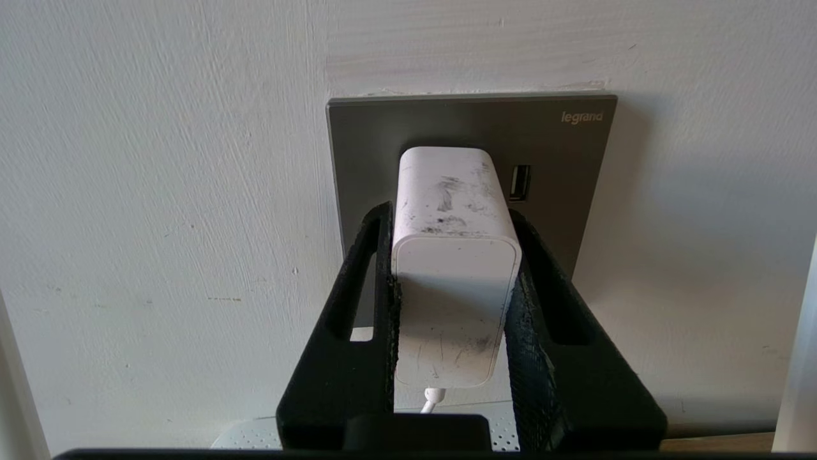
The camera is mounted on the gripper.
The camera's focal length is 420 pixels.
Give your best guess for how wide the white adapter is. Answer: 30 mm
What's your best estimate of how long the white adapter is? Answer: 70 mm
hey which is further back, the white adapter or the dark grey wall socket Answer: the dark grey wall socket
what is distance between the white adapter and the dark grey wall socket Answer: 50 mm
